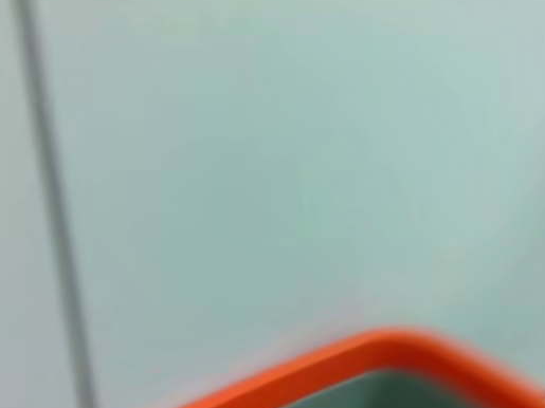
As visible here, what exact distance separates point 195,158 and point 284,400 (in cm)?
16.2

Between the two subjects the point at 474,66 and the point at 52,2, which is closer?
the point at 52,2

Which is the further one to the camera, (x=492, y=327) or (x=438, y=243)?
(x=492, y=327)

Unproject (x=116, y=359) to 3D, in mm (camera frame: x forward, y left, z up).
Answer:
(315, 76, -76)

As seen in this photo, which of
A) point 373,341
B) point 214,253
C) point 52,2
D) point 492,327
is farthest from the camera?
point 492,327

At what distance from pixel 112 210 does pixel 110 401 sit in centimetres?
10.2

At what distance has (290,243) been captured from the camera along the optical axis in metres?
0.357

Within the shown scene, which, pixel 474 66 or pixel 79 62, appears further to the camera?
pixel 474 66

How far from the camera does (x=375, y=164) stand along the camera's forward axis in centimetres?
37.1

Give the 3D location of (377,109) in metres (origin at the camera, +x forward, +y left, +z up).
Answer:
(0.356, -0.058, 0.052)

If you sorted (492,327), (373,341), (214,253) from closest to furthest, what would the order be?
1. (214,253)
2. (373,341)
3. (492,327)

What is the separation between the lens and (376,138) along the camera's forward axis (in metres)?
0.364

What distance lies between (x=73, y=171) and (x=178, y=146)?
0.156 ft

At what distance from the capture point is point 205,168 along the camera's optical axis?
0.307 m

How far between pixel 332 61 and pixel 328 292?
0.460 ft

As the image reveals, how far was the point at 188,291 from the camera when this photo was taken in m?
0.327

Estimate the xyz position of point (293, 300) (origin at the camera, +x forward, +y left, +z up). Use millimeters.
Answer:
(375, -12, -57)

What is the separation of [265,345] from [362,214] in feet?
0.315

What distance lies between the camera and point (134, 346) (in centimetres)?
31.9

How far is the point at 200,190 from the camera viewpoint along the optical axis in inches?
12.19

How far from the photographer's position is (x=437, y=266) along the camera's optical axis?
443 mm

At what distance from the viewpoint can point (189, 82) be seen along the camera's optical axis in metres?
0.285

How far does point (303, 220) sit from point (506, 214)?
0.618 feet
